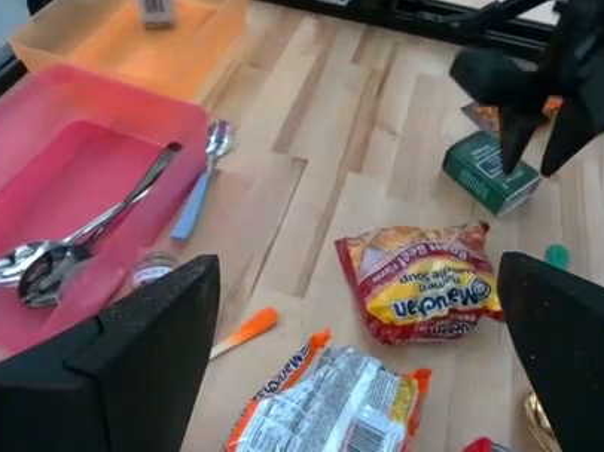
Question: Check whether the green box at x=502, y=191 sits less than 30 centimeters away from the jaw tips. Reply YES or NO.
Answer: NO.

Question: Please estimate how far the orange-and-red ramen packet at x=420, y=271 lies ahead of the gripper tips along its pointing axis.
Answer: 24.8 centimeters.

Question: Left or right: where is the orange-and-red ramen packet at x=420, y=271 relative to the jaws?
Answer: Right.

